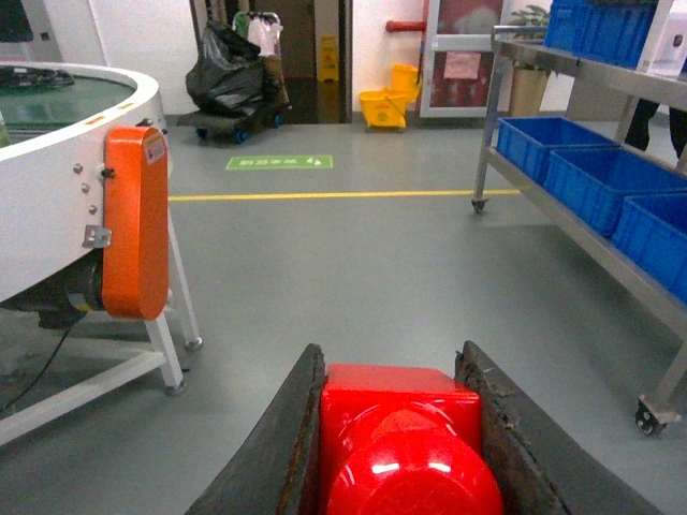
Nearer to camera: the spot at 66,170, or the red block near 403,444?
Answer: The closer one is the red block near 403,444.
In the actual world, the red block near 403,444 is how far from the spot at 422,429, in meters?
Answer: Straight line: 0.005 m.
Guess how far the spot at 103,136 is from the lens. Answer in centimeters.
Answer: It's about 94.5 cm away.
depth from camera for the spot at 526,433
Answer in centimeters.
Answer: About 7.0 cm.
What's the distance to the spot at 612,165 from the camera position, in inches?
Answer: Around 72.3 in.
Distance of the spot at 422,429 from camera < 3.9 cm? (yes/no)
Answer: No.
